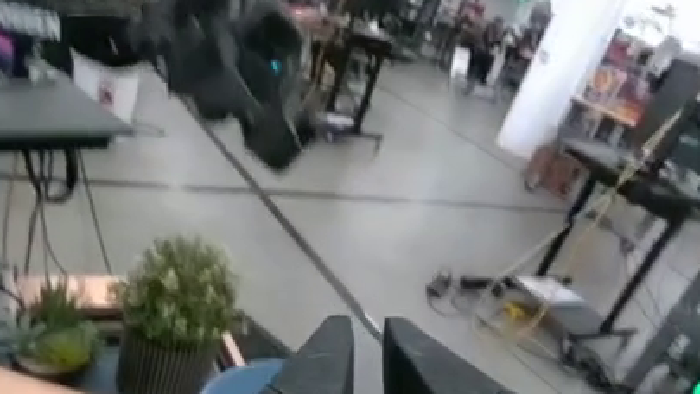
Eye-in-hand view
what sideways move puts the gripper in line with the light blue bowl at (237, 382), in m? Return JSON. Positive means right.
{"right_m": -0.078}
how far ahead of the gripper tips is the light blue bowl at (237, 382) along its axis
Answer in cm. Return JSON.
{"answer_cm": 32.3}
